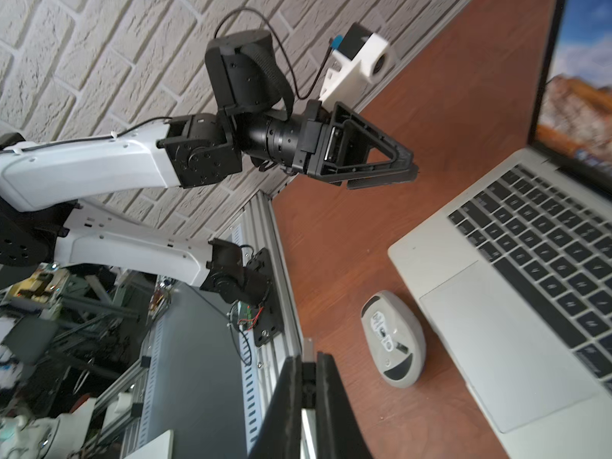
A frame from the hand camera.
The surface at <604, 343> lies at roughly 22 cm from the camera.
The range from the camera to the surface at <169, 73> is 52 cm.
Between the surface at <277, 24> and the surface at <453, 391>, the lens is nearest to the surface at <453, 391>.
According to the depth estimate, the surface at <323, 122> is 26 cm from the camera.
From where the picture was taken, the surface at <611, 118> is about 21 cm away.
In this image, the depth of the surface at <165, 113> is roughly 57 cm.
